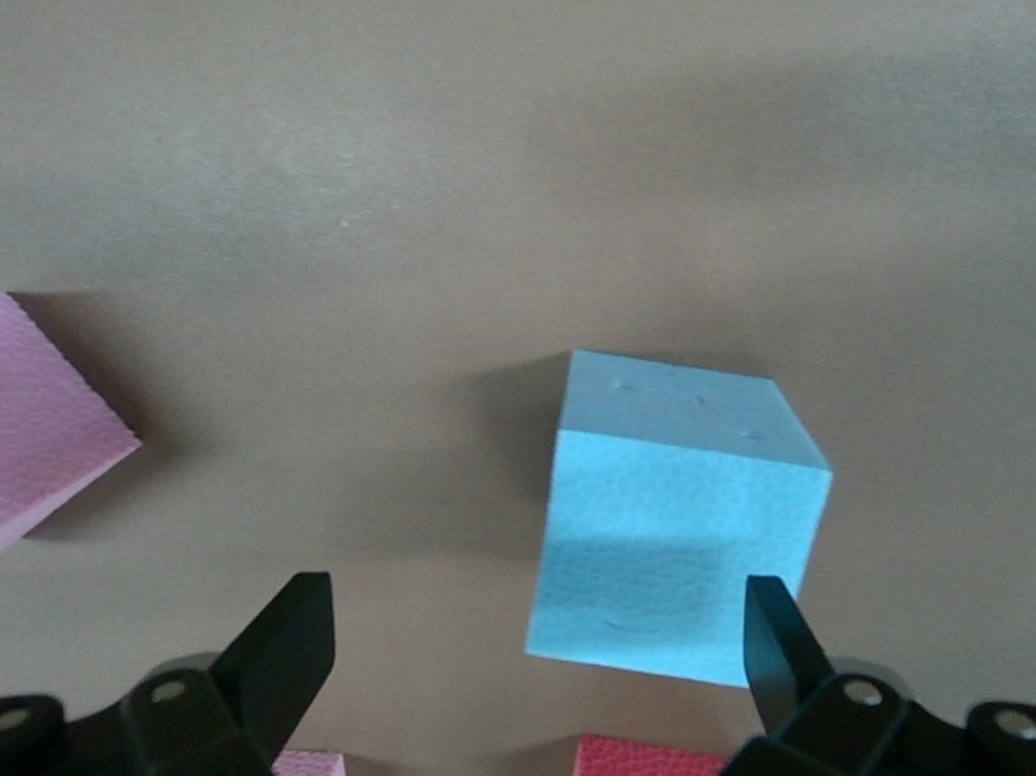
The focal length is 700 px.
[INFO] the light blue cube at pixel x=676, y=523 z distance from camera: 15.3 centimeters
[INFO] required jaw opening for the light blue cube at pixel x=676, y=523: 5.9 centimeters
